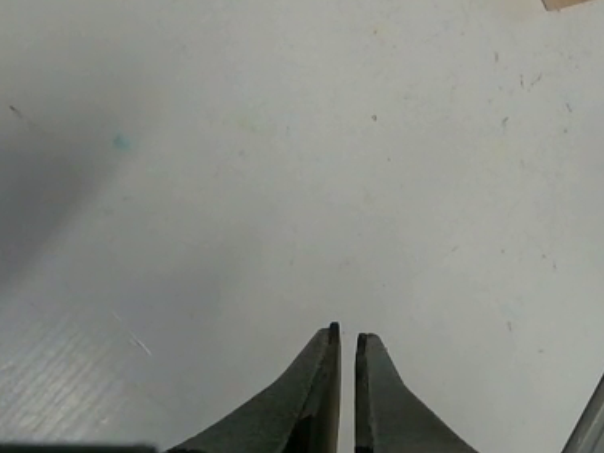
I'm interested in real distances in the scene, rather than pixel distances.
the point at (40, 308) → the point at (201, 418) length: 82 millimetres
3D distance between the point at (483, 269) and the point at (534, 317): 63 millimetres
true distance the point at (553, 346) to the point at (269, 213): 241 millimetres
the point at (269, 213) range from camera: 293 millimetres
viewer distance to the point at (40, 308): 242 millimetres
